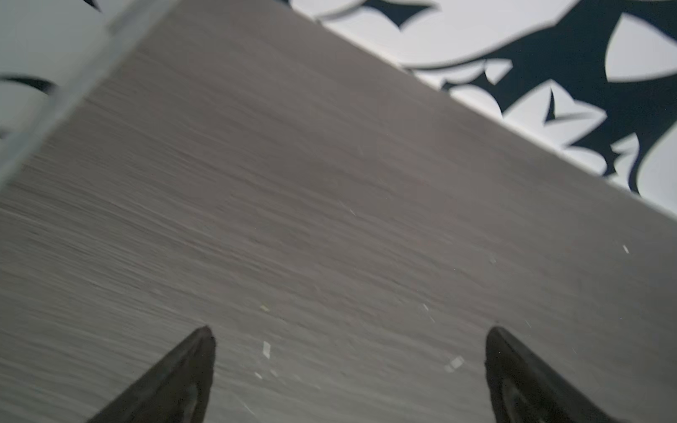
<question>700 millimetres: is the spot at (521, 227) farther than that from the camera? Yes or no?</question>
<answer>no</answer>
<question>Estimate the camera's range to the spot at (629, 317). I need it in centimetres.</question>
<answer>38.5 centimetres</answer>
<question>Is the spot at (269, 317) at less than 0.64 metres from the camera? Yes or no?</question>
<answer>yes</answer>
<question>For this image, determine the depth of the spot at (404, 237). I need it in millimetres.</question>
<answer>323 millimetres</answer>
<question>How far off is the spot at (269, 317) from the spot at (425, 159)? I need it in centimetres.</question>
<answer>25.8 centimetres</answer>
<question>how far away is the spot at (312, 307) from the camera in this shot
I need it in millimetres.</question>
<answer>274 millimetres</answer>
